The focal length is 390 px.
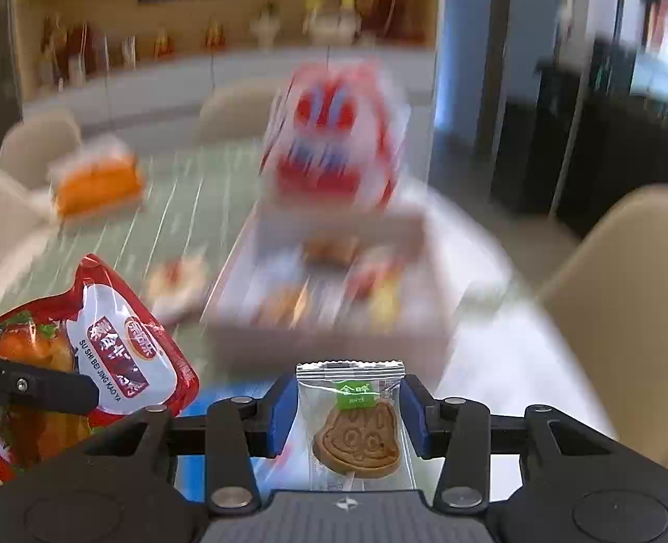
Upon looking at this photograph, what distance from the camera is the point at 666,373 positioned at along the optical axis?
0.413 metres

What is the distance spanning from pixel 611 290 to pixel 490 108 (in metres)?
2.761

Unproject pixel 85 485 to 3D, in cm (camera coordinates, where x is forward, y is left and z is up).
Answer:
(5.0, 4.4, -3.6)

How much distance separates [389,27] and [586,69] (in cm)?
119.9

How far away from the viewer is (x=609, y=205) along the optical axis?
5.808 feet

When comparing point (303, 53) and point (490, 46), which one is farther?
point (490, 46)

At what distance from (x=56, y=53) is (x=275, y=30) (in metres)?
0.979

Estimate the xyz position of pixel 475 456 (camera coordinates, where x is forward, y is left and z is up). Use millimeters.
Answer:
(65, -27, -35)

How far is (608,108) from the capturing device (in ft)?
5.221

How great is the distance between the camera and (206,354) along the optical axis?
343mm

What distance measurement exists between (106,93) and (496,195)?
2.271m

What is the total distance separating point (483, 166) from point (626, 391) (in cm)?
275.8

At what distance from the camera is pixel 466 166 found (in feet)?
9.614

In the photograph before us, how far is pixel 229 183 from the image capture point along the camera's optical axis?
2.151ft

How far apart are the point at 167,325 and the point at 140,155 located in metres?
1.242

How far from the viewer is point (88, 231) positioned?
53.7 cm

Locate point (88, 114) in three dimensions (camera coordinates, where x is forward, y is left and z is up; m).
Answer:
(1.207, 0.953, 0.618)

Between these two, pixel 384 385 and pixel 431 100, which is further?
pixel 431 100

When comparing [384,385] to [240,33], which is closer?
[384,385]

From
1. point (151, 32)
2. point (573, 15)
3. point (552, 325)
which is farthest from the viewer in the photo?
point (573, 15)

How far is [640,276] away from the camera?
0.497 m

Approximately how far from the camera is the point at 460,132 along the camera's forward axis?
3.178 meters

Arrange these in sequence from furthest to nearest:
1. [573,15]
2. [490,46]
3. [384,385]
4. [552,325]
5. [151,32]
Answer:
[490,46] > [573,15] > [151,32] > [552,325] > [384,385]
